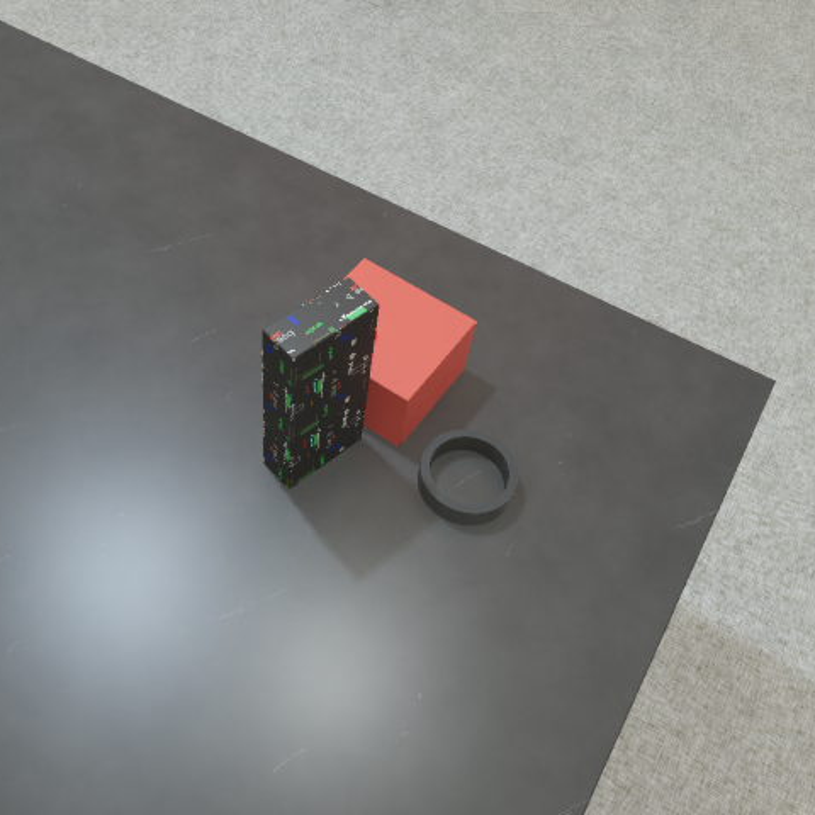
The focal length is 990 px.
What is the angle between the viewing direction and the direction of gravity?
36 deg.
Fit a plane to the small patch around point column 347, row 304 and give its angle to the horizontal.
0 deg.
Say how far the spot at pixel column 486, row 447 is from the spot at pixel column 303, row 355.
26.2 centimetres.
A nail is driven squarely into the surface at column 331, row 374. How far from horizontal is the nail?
0 deg.
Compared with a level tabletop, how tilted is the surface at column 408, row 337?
0 deg.
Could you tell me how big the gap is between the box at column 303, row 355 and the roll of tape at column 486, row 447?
6.4 centimetres.
